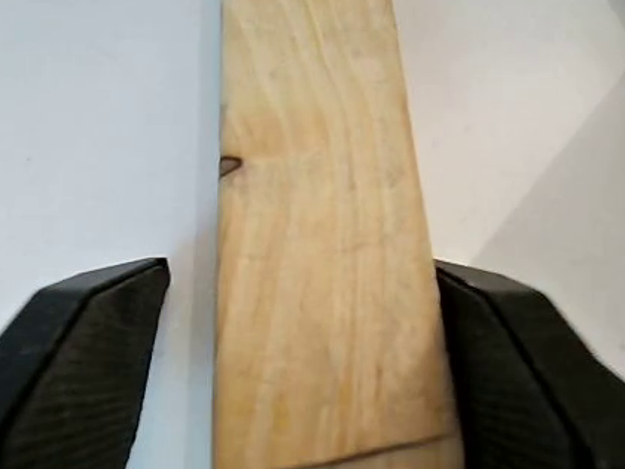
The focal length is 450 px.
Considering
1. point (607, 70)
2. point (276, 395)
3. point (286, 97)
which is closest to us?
point (276, 395)

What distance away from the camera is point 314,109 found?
0.094 meters

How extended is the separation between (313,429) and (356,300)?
0.023 m

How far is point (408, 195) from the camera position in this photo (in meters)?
0.089

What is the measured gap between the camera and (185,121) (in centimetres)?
11.6

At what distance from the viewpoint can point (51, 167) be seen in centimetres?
10.8

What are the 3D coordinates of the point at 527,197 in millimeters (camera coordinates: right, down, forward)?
(54, -9, 116)

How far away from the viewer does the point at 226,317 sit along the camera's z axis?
77 mm

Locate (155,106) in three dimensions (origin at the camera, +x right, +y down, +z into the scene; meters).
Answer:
(-0.041, -0.034, 0.116)

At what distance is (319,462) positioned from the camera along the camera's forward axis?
2.75 inches

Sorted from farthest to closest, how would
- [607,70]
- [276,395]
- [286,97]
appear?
[607,70] → [286,97] → [276,395]

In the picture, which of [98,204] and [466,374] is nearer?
[466,374]

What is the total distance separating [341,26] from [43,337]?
0.283 ft

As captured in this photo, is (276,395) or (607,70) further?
(607,70)

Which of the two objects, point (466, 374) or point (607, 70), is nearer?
point (466, 374)

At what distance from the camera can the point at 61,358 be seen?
59mm

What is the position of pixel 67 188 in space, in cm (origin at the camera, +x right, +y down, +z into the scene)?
(-6.0, -1.1, 10.6)

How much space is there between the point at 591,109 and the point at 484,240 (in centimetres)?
5.4

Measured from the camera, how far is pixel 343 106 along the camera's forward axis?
9.5 cm

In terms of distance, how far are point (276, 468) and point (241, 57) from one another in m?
0.080

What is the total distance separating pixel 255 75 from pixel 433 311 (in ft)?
0.198

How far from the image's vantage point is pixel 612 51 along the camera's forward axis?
0.139 m
